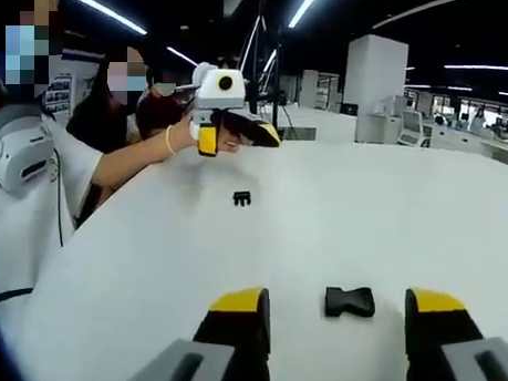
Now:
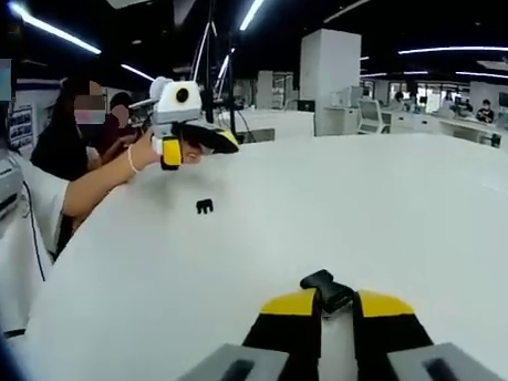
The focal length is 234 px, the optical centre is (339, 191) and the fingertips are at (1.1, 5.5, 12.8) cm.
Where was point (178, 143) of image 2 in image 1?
[215, 131]
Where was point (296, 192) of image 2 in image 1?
[334, 196]
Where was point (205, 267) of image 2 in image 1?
[233, 261]
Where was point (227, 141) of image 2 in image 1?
[268, 134]
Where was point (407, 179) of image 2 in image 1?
[445, 198]
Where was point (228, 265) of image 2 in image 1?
[258, 262]
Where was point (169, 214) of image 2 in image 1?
[201, 201]
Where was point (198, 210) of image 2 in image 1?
[235, 202]
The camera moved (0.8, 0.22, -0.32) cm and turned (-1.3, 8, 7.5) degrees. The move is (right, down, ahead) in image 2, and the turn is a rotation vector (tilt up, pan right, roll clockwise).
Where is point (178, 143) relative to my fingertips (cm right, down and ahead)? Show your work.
Same point in image 1: (215, 131)
Lens distortion: too large to triangulate
Depth by eye ≈ 24.1 cm
Right of the camera ≈ -20.4 cm
Down from the camera ≈ -6.1 cm
Offset = (right, down, depth) − fingertips = (-20.4, -6.1, 24.1) − (1.1, 5.5, 12.8) = (-21.5, -11.6, 11.3) cm
Is that point where the fingertips would close? no
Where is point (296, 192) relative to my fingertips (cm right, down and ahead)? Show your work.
Same point in image 1: (334, 196)
Lens distortion: small
Without the rotation = (334, 196) rotated by (1.3, -8, -7.5) degrees = (301, 194)
Parallax in x = 301 − 296 = 5 px, too small to triangulate
Depth by eye ≈ 28.8 cm
Right of the camera = (x − centre x) × depth / focal length = (296 − 339) × 28.8 / 234 = -5.3 cm
Down from the camera = (y − centre y) × depth / focal length = (192 − 191) × 28.8 / 234 = 0.1 cm
Offset = (right, down, depth) − fingertips = (-5.3, 0.1, 28.8) − (1.1, 5.5, 12.8) = (-6.4, -5.4, 16.0) cm
Is that point where the fingertips would close? no
